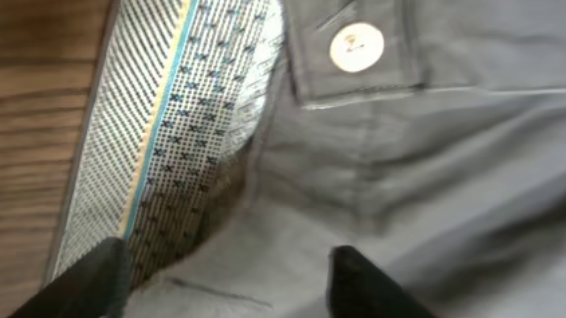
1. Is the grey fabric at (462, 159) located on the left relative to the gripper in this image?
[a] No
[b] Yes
a
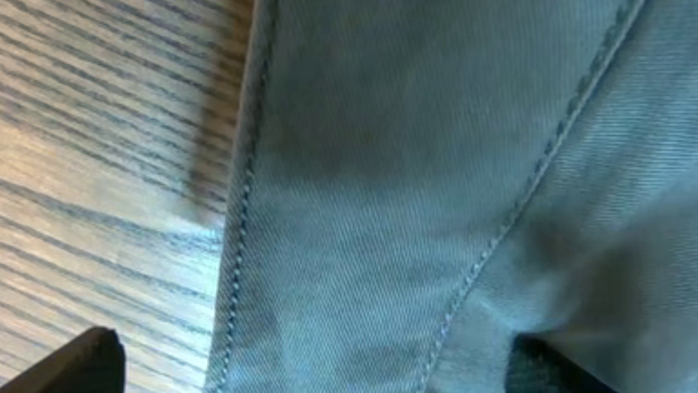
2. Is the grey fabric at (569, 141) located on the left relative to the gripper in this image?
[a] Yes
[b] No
b
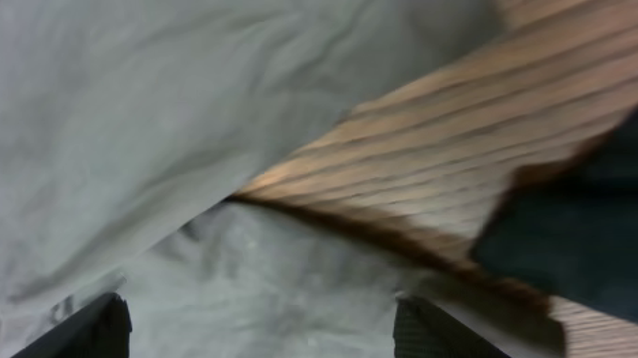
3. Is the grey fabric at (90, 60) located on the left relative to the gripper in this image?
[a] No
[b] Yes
b
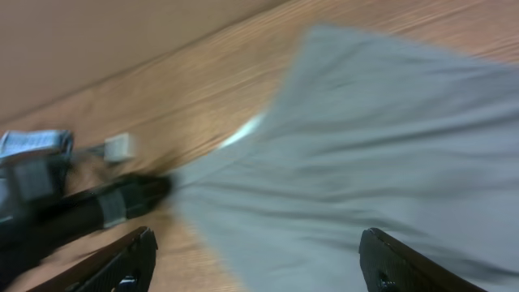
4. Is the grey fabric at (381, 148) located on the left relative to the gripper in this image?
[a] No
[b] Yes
a
